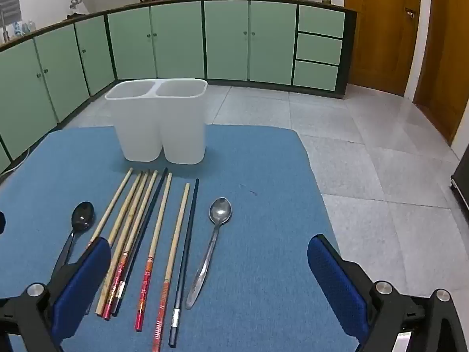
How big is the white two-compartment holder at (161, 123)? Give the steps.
True size ≈ 13.7 cm
Edges: (153, 161), (156, 78)
Size in pixels = √((156 - 153)² + (161 - 78)²) = 83 px
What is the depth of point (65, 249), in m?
0.262
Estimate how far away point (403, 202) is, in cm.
93.1
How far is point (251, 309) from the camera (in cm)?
21.5
